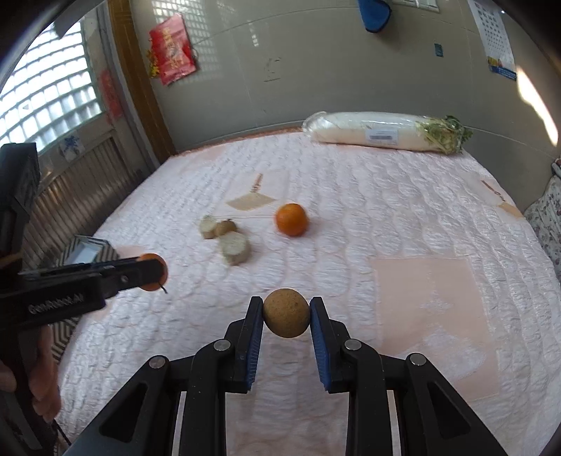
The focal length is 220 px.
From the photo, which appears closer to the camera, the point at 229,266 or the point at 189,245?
the point at 229,266

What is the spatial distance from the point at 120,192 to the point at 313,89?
72.6 cm

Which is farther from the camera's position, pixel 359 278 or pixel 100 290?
pixel 359 278

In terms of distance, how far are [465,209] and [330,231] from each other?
18.5 centimetres

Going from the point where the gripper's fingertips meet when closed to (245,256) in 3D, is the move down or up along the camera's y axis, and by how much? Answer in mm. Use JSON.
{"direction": "up", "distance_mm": 29}

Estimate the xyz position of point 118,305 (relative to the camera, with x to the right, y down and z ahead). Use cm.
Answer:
(-20.2, 7.1, 20.5)

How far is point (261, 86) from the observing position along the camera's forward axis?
55.3 centimetres

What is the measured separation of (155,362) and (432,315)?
0.177m

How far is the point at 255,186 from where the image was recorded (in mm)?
324

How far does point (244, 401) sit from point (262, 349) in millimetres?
42

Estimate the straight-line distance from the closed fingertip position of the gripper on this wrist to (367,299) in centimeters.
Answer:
7.2

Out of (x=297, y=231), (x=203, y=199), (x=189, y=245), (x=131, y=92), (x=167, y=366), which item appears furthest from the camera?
(x=131, y=92)

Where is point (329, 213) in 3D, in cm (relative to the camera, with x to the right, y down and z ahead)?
(5.5, -4.0, 24.2)

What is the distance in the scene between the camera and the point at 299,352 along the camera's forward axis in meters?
0.140

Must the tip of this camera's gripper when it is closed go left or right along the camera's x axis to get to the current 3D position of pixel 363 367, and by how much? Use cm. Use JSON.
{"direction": "right", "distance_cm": 2.7}

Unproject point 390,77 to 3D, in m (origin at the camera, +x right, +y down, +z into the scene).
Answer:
(0.335, -0.525, 0.442)

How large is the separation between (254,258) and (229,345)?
141 millimetres

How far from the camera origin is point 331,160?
34.2 centimetres

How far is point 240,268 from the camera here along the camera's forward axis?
210 millimetres

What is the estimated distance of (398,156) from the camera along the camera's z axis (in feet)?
1.026

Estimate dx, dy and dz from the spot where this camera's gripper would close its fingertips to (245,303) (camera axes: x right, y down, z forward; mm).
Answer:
(-31, 11, 50)

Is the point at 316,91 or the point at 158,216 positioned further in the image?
the point at 316,91

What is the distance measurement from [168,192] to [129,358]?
34.7 cm

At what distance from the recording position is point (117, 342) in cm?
16.7

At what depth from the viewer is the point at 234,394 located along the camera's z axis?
12.4cm

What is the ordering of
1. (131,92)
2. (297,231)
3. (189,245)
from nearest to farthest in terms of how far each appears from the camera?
1. (297,231)
2. (189,245)
3. (131,92)

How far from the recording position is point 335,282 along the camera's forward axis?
17.6 cm
